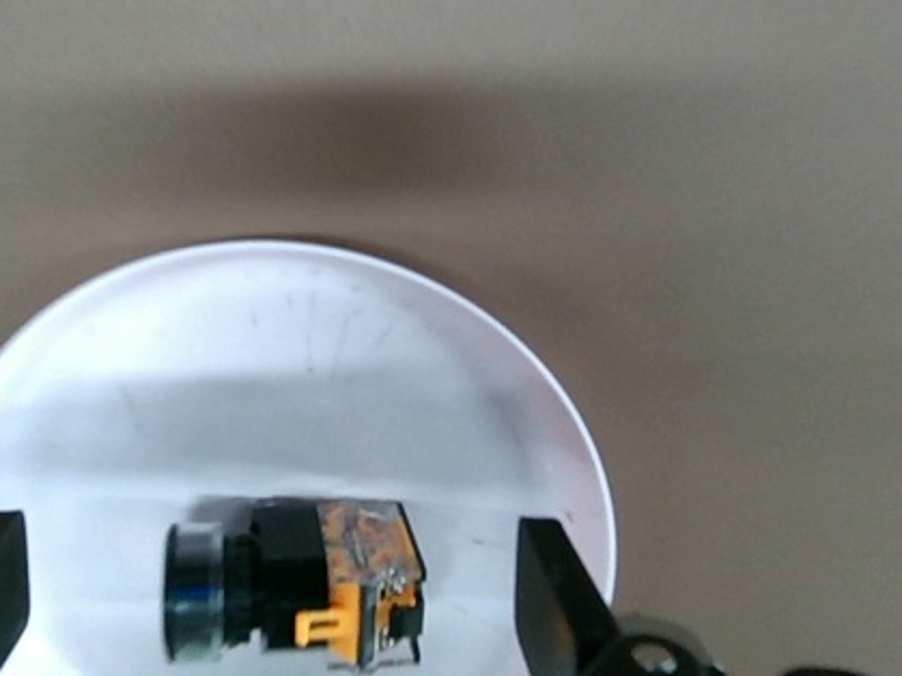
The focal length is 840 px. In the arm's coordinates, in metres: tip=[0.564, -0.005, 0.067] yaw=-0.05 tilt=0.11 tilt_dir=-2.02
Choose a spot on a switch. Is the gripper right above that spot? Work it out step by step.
Switch: pixel (300, 582)
Going straight down, the gripper lands at: (304, 395)
Error right in the picture: about 0.000 m
Error up in the picture: about -0.038 m
Picture right, in the arm's axes = (cos(yaw), sin(yaw)) = (cos(-0.05), sin(-0.05)) = (0.999, -0.050)
Picture up, in the arm's axes = (-sin(yaw), cos(yaw)) = (0.050, 0.999)
Move = error right * picture right + error up * picture up = 0.000 * (0.999, -0.050) + (-0.038) * (0.050, 0.999) = (-0.002, -0.038) m
Goal = tip + move = (0.564, -0.005) + (-0.002, -0.038) = (0.562, -0.043) m
Distance to move = sqrt((-0.002)^2 + (-0.038)^2) = 0.038 m
Lined up (within 0.02 m)? 0.038 >= 0.02, so no
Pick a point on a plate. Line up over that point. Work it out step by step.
Plate: pixel (287, 336)
Going straight down, the gripper lands at: (304, 395)
Error right in the picture: about -0.005 m
Error up in the picture: about 0.018 m
Picture right, in the arm's axes = (cos(yaw), sin(yaw)) = (cos(-0.05), sin(-0.05)) = (0.999, -0.050)
Picture up, in the arm's axes = (-sin(yaw), cos(yaw)) = (0.050, 0.999)
Move = error right * picture right + error up * picture up = -0.005 * (0.999, -0.050) + 0.018 * (0.050, 0.999) = (-0.004, 0.018) m
Goal = tip + move = (0.564, -0.005) + (-0.004, 0.018) = (0.560, 0.013) m
Distance to move = sqrt((-0.004)^2 + 0.018^2) = 0.018 m
Lined up before the move (within 0.02 m)? 0.018 < 0.02, so yes
